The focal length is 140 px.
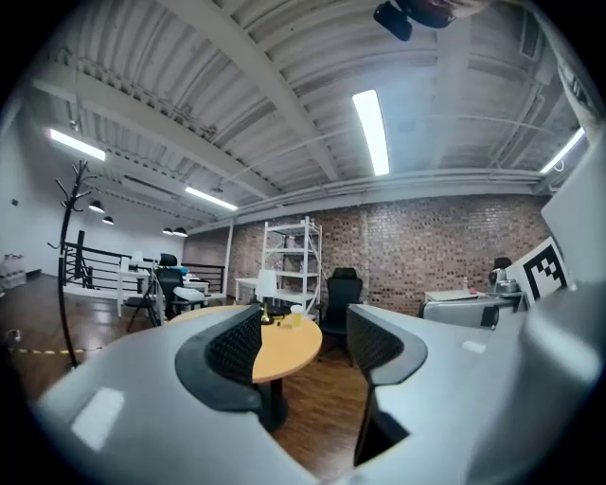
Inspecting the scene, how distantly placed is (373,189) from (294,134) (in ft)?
5.634

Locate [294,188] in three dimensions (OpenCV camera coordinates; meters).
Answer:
(-0.265, -1.220, 3.281)

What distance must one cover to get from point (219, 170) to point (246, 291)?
298.8 centimetres

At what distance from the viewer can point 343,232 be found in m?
2.683

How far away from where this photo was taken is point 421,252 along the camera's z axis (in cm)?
195.6

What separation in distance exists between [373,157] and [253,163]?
2085mm

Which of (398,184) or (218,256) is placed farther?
(218,256)

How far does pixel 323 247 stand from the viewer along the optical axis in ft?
9.252

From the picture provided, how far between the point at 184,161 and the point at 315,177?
8.998ft

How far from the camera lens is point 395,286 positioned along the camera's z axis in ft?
6.774

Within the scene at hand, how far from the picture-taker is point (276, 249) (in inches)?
102.26

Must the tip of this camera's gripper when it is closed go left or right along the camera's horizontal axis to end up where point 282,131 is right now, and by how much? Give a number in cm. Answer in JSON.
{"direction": "left", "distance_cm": 32.5}

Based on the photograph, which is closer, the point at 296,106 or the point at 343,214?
the point at 296,106

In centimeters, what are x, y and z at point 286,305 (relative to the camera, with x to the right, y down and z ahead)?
(-41.0, 145.3, 295.2)

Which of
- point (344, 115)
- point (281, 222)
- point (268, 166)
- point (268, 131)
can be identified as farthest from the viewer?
point (281, 222)

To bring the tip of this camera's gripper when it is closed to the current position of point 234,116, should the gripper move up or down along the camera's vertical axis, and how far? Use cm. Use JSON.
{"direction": "up", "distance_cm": 166.7}

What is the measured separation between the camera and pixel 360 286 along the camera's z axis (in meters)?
1.871

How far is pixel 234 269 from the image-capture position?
4067mm

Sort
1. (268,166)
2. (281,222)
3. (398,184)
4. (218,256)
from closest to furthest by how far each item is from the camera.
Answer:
(398,184) < (268,166) < (281,222) < (218,256)

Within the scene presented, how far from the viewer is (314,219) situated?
3.033 m

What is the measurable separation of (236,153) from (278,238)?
2.031 meters

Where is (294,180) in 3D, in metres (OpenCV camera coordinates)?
(-0.221, -1.277, 2.963)

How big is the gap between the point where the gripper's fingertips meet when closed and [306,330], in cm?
91.0

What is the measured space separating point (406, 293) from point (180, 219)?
7248 millimetres

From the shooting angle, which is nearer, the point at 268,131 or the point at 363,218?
the point at 268,131

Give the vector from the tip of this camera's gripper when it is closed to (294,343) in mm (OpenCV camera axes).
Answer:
(-63, 505, 556)

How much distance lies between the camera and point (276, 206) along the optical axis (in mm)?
3645
